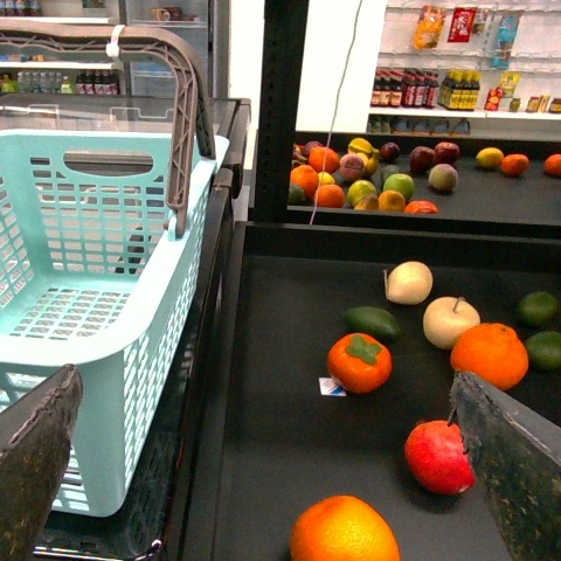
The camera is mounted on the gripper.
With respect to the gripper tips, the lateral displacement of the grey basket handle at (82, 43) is 0.10m left.
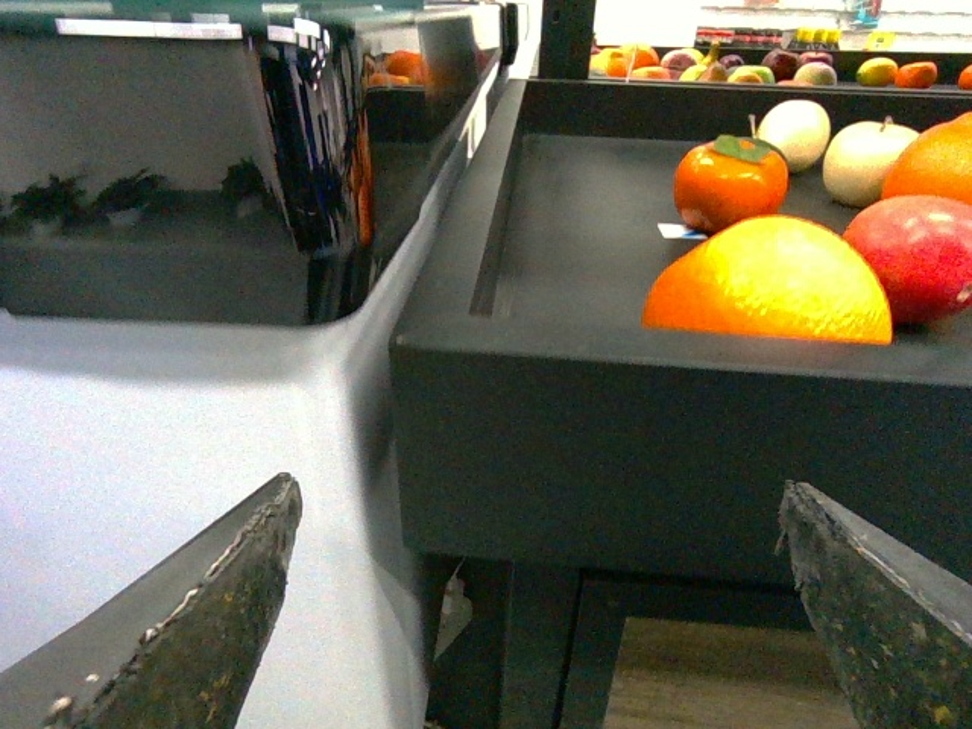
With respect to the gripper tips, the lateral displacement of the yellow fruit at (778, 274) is 0.09m right.
